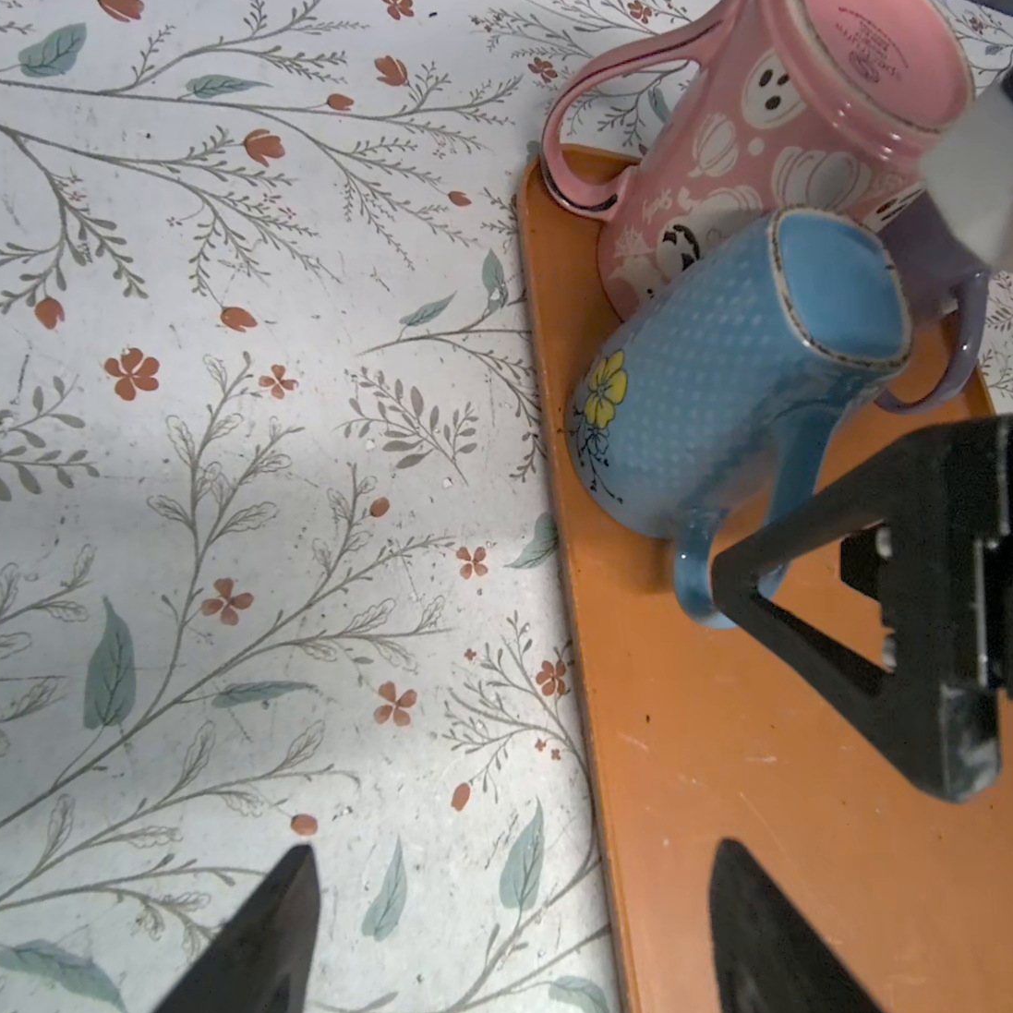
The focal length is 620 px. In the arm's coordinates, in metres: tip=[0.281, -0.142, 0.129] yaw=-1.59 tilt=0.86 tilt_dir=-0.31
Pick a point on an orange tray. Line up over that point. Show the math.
Orange tray: at (983, 912)
Spot straight below the gripper: (391, 822)
Gap right in the image ≈ 0.251 m
Gap up in the image ≈ -0.040 m
Image right, in the arm's axes = (cos(yaw), sin(yaw)) = (cos(-1.59), sin(-1.59)) = (-0.019, -1.000)
Image up, in the arm's axes = (-sin(yaw), cos(yaw)) = (1.000, -0.019)
Move = gap right · image right + gap up · image up = 0.251 · (-0.019, -1.000) + (-0.040) · (1.000, -0.019) = (-0.045, -0.250) m
New position = tip + move = (0.281, -0.142) + (-0.045, -0.250) = (0.236, -0.392) m
Distance to move = √((-0.045)² + (-0.250)²) = 0.254 m
Lined up to begin with (within 0.02 m)? 0.254 ≥ 0.02, so no
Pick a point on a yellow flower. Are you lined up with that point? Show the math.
Yellow flower: at (608, 381)
Spot straight below the gripper: (391, 822)
Gap right in the image ≈ 0.063 m
Gap up in the image ≈ 0.137 m
Image right, in the arm's axes = (cos(yaw), sin(yaw)) = (cos(-1.59), sin(-1.59)) = (-0.019, -1.000)
Image up, in the arm's axes = (-sin(yaw), cos(yaw)) = (1.000, -0.019)
Move = gap right · image right + gap up · image up = 0.063 · (-0.019, -1.000) + 0.137 · (1.000, -0.019) = (0.136, -0.066) m
New position = tip + move = (0.281, -0.142) + (0.136, -0.066) = (0.417, -0.208) m
Distance to move = √(0.136² + (-0.066)²) = 0.151 m
Lined up (within 0.02 m)? 0.151 ≥ 0.02, so no
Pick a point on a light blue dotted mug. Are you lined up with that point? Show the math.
Light blue dotted mug: at (718, 390)
Spot straight below the gripper: (391, 822)
Gap right in the image ≈ 0.079 m
Gap up in the image ≈ 0.115 m
Image right, in the arm's axes = (cos(yaw), sin(yaw)) = (cos(-1.59), sin(-1.59)) = (-0.019, -1.000)
Image up, in the arm's axes = (-sin(yaw), cos(yaw)) = (1.000, -0.019)
Move = gap right · image right + gap up · image up = 0.079 · (-0.019, -1.000) + 0.115 · (1.000, -0.019) = (0.113, -0.081) m
New position = tip + move = (0.281, -0.142) + (0.113, -0.081) = (0.394, -0.223) m
Distance to move = √(0.113² + (-0.081)²) = 0.139 m
Lined up (within 0.02 m)? 0.139 ≥ 0.02, so no
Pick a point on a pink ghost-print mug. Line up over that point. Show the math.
Pink ghost-print mug: at (836, 81)
Spot straight below the gripper: (391, 822)
Gap right in the image ≈ 0.098 m
Gap up in the image ≈ 0.190 m
Image right, in the arm's axes = (cos(yaw), sin(yaw)) = (cos(-1.59), sin(-1.59)) = (-0.019, -1.000)
Image up, in the arm's axes = (-sin(yaw), cos(yaw)) = (1.000, -0.019)
Move = gap right · image right + gap up · image up = 0.098 · (-0.019, -1.000) + 0.190 · (1.000, -0.019) = (0.188, -0.102) m
New position = tip + move = (0.281, -0.142) + (0.188, -0.102) = (0.469, -0.244) m
Distance to move = √(0.188² + (-0.102)²) = 0.214 m
Lined up to begin with (within 0.02 m)? 0.214 ≥ 0.02, so no
